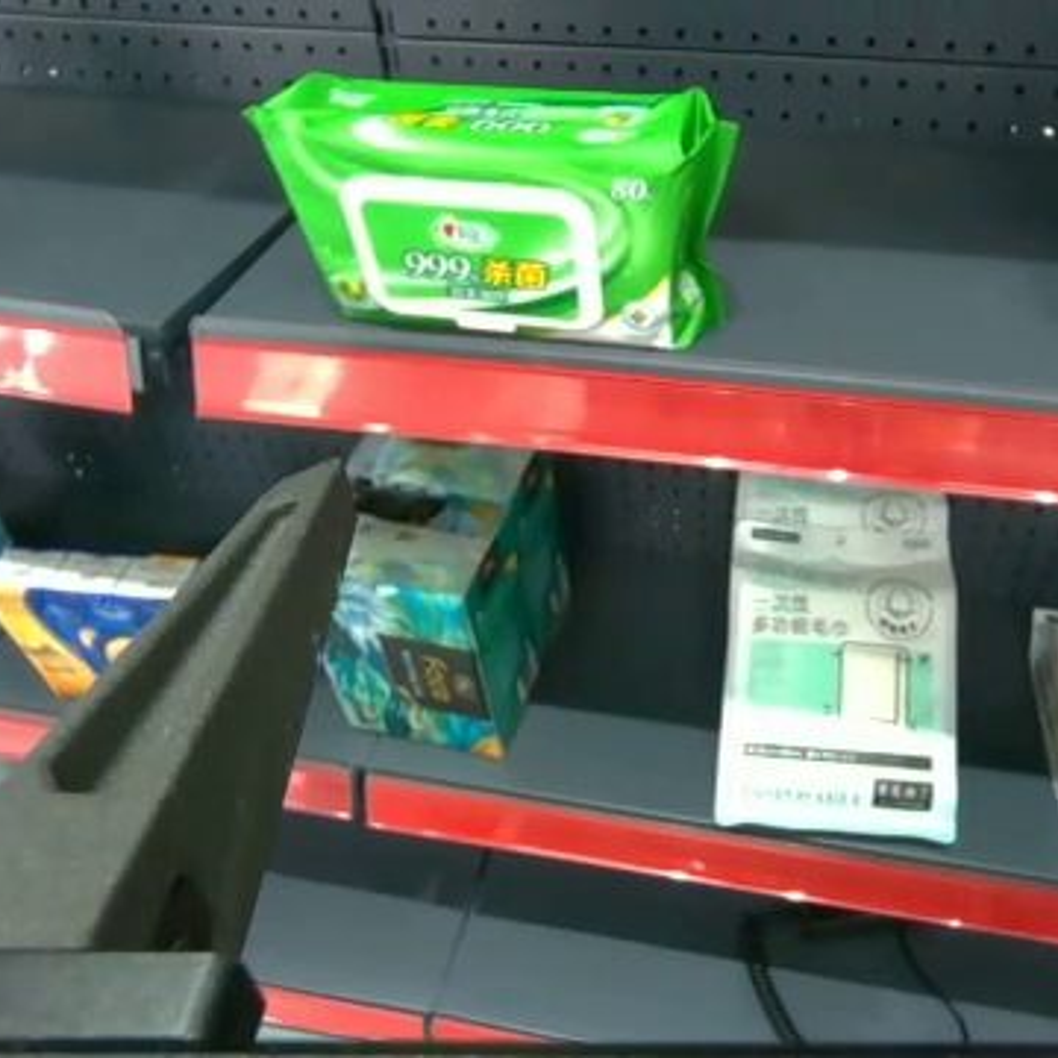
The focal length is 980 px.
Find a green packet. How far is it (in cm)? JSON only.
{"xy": [504, 207], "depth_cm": 39.2}
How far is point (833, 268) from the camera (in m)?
0.51
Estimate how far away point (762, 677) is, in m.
0.69
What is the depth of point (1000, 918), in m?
0.67
